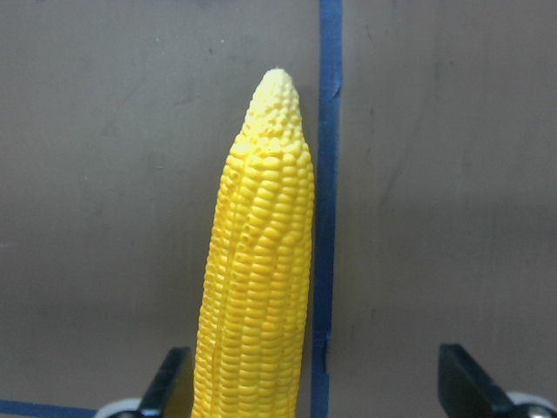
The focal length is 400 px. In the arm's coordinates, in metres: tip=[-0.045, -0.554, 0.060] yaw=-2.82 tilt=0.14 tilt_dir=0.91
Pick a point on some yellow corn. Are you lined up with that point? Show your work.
Yellow corn: at (254, 306)
Where the gripper would land: (315, 301)
Error right in the image ~ -0.024 m
Error up in the image ~ 0.015 m
Image right, in the arm's axes = (cos(yaw), sin(yaw)) = (cos(-2.82), sin(-2.82)) = (-0.949, -0.316)
Image up, in the arm's axes = (-sin(yaw), cos(yaw)) = (0.316, -0.949)
Move = error right * image right + error up * image up = -0.024 * (-0.949, -0.316) + 0.015 * (0.316, -0.949) = (0.028, -0.007) m
Target = tip + move = (-0.045, -0.554) + (0.028, -0.007) = (-0.017, -0.561) m
Length of the move = sqrt(0.028**2 + (-0.007)**2) = 0.029 m
Lined up (within 0.02 m)? 0.029 >= 0.02, so no
